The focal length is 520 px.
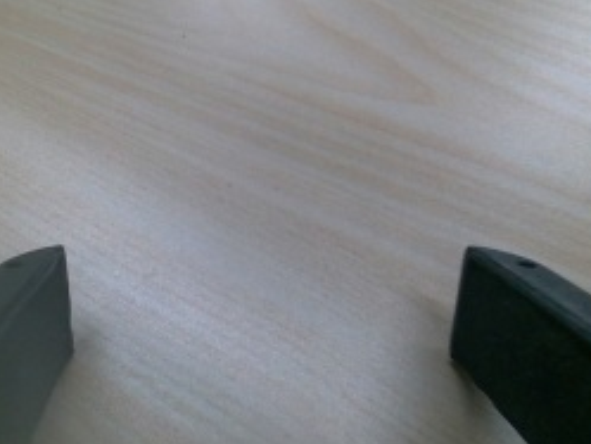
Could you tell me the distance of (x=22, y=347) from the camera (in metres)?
0.07

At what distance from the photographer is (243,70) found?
0.14m

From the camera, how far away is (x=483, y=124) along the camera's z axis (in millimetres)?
142

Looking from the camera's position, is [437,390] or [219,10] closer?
[437,390]

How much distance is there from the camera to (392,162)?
0.433 ft

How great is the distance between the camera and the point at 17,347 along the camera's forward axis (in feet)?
0.21

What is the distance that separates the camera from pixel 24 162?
4.68 inches

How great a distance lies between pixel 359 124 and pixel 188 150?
0.04 meters

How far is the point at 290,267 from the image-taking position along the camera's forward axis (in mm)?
114

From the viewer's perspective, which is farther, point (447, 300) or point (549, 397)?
point (447, 300)

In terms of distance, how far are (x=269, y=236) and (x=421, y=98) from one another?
0.194 feet

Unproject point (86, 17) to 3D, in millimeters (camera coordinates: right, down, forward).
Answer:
(-62, -60, 147)

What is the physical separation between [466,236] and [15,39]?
13.2cm

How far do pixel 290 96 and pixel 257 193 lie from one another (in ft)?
0.11

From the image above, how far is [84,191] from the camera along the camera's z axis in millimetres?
117

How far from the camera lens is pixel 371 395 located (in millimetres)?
102

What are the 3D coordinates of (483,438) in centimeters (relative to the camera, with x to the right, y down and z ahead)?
(3.5, 4.0, 10.0)

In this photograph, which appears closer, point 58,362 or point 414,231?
point 58,362

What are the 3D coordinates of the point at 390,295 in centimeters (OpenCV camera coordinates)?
(2.0, 1.6, 11.3)

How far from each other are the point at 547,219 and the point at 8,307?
4.55 inches

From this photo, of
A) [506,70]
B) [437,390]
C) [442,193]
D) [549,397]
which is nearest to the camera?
[549,397]

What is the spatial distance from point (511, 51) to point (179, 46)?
0.307 feet

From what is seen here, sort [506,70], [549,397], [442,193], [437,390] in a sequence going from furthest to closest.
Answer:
[506,70]
[442,193]
[437,390]
[549,397]
